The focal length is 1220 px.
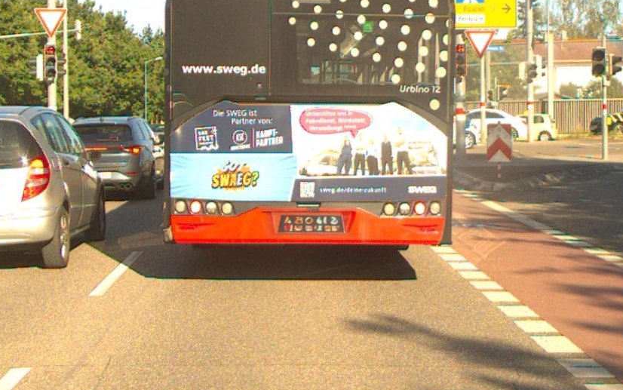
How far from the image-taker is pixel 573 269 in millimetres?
12125

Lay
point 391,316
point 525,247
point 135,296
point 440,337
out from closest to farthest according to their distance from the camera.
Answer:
1. point 440,337
2. point 391,316
3. point 135,296
4. point 525,247

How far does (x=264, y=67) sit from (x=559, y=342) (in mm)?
3578

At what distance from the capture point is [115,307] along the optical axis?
31.7 feet

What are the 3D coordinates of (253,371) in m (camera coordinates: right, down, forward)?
(-0.35, 1.02, 7.47)

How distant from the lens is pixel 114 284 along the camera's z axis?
11.0 meters

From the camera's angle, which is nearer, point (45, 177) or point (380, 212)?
point (380, 212)

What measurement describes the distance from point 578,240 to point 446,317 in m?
6.00

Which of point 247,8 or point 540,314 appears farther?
point 247,8

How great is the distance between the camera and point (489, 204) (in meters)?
20.3

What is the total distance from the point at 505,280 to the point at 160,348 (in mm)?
4315

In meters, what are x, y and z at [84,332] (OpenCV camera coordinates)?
(-1.59, 0.92, 8.67)

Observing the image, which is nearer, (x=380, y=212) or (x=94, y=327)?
(x=94, y=327)

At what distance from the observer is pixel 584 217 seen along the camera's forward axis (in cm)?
1819

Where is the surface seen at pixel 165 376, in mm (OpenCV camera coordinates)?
(-867, 1021, 7326)

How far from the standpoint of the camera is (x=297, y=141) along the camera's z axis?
10.5 metres

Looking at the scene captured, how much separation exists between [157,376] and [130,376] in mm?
166

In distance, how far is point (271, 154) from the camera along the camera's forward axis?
10508 mm

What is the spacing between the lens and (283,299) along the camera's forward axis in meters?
10.2

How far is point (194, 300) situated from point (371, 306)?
1466mm

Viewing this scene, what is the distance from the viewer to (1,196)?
11750 millimetres

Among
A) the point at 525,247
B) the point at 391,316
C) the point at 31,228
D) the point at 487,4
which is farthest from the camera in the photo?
the point at 487,4

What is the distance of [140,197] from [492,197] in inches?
252
